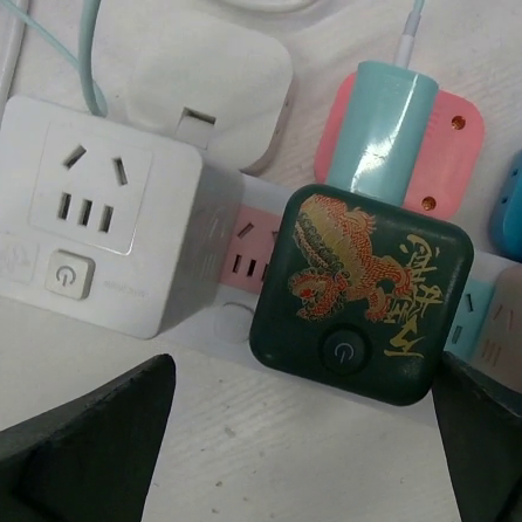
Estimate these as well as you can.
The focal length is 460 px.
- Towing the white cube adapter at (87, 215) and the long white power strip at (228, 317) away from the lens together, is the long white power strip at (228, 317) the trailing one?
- No.
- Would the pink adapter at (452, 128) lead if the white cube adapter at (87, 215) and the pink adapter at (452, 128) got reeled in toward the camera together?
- No.
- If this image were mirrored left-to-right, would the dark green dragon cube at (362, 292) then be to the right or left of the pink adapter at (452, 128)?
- Right.
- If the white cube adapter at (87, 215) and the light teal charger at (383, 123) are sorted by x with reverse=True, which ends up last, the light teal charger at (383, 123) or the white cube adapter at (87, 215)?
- The white cube adapter.
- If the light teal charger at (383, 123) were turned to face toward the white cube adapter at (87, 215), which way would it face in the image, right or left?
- Left.
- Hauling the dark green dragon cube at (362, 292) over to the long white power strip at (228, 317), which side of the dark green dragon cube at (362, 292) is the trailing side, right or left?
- Right.
